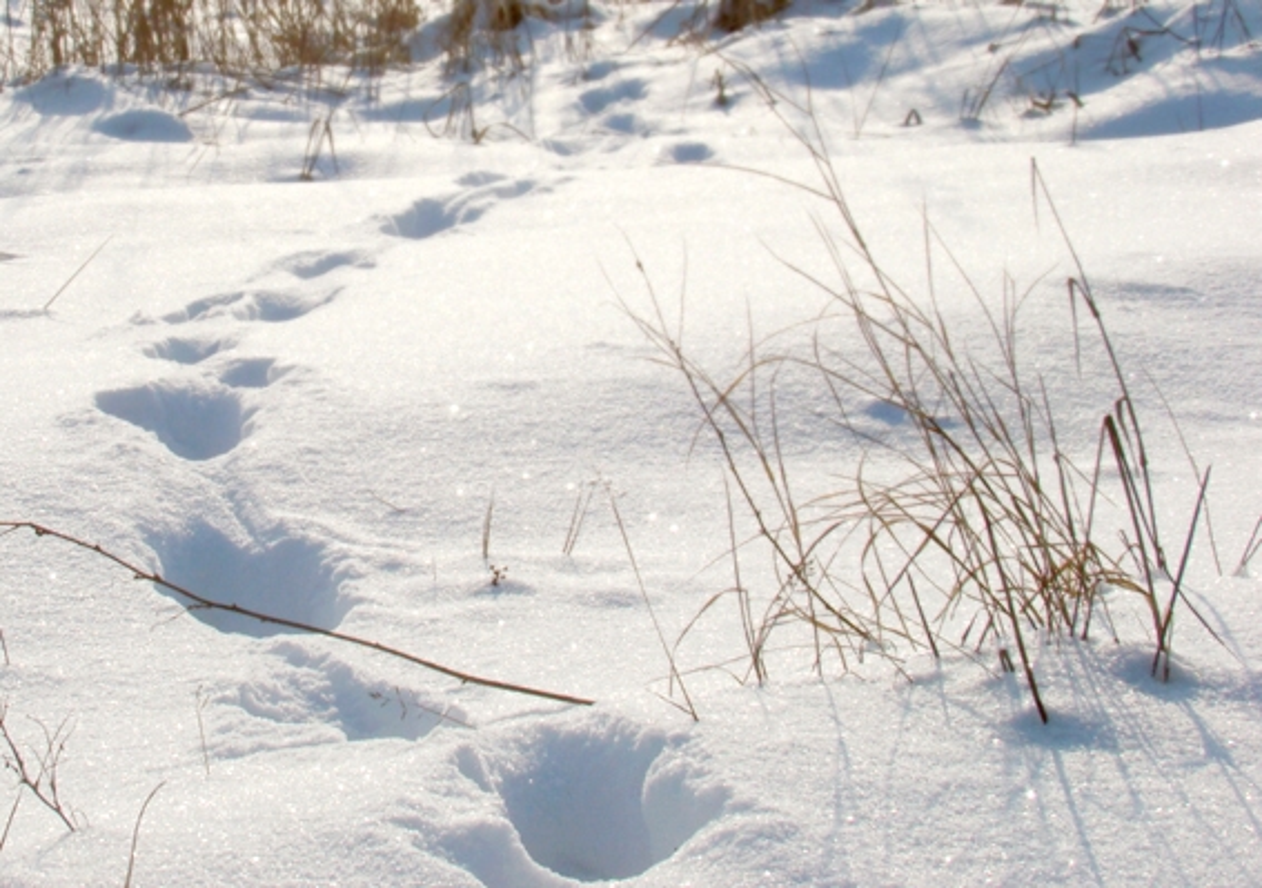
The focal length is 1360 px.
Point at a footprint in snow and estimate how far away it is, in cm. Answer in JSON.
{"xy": [321, 706], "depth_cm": 121.1}
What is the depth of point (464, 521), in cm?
148.2
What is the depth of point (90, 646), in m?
1.251
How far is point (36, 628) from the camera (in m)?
1.262
